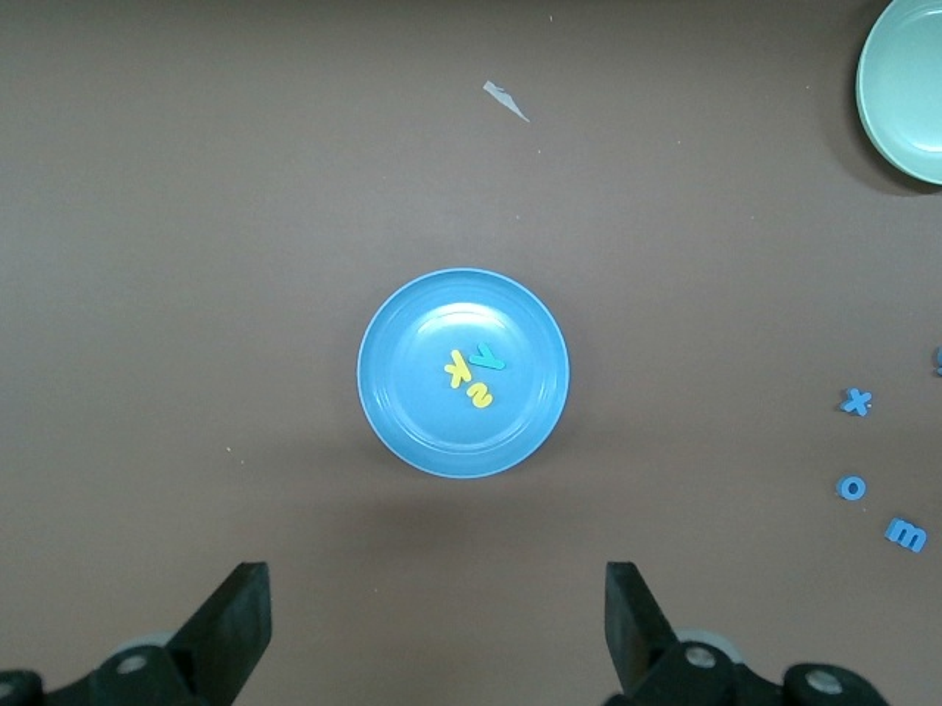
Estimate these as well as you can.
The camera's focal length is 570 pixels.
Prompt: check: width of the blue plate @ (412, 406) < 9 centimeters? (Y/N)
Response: N

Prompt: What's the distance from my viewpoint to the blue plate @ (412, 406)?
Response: roughly 21.6 inches

